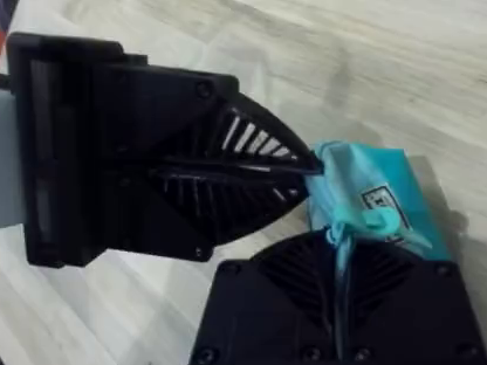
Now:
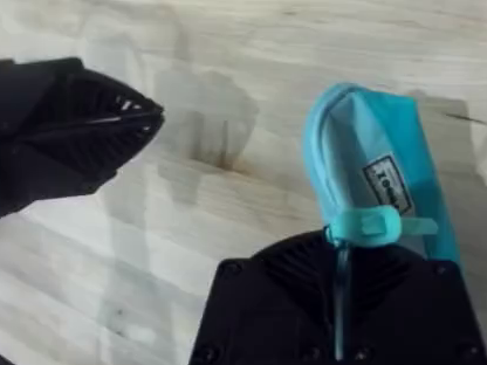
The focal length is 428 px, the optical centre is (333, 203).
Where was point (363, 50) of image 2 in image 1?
out of view
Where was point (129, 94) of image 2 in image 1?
[290, 140]
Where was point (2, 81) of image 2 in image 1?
[134, 88]
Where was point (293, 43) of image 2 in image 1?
[480, 119]
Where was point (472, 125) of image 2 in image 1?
out of view
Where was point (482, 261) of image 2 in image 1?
out of view
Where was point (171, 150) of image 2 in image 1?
hidden
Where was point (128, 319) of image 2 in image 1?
out of view
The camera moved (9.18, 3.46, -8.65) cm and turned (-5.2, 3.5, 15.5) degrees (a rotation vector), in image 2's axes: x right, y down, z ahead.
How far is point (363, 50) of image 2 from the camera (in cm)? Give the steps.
Match in image 1: out of view, so can't triangulate
Estimated depth ~ 33.9 cm
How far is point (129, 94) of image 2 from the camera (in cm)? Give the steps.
Match in image 1: (290, 140)
Lens distortion: small
Without the rotation = (290, 140) rotated by (5.2, -3.5, -15.5) degrees = (242, 117)
Shift in x = 242 - 129 = 113 px
Pixels from centre = 242 - 333 = -91 px
Depth = (focal length * move right - pixels from centre * move ahead) / shift = (428 * 9.18 - (-91) * (-8.65)) / 113 = (3929.04 - 787.15) / 113 = 3141.89 / 113 = 27.8 cm
